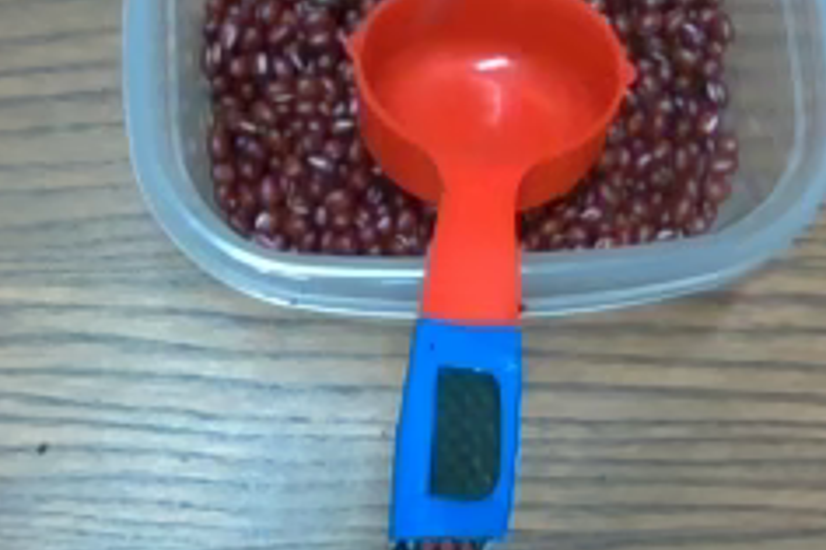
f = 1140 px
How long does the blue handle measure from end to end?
43 mm.
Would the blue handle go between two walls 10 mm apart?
No.
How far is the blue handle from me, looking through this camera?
218 mm.
